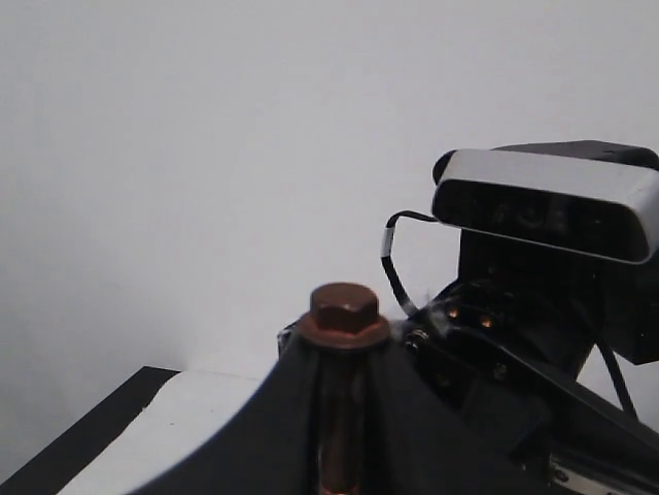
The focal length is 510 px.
Relative to the camera, the point at (223,389) is deeper than the point at (586,293) by 54 centimetres.
Of the point at (18,126) and the point at (411,420), the shallower in depth is the point at (411,420).
The segment joining the point at (616,422) and the point at (223,389) has a length of 66 centimetres.
Depth-wise, of the point at (239,388) and the point at (307,24), the nearer is the point at (307,24).
The distance separating the point at (18,126) and the point at (307,24) is roughly 43 centimetres.
The photo places the point at (616,422) at a depth of 15 centimetres.
